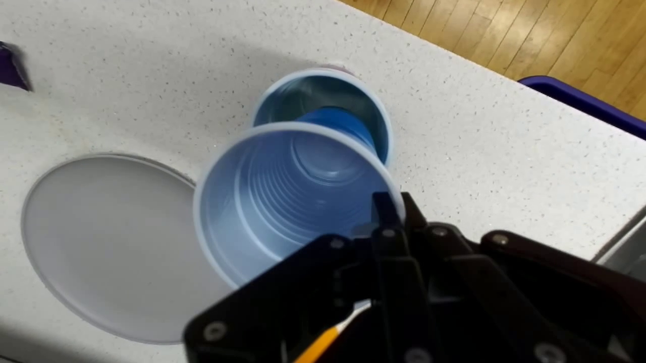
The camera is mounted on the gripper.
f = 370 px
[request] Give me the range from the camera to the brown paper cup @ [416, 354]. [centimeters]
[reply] I can't tell, because I don't see any brown paper cup.
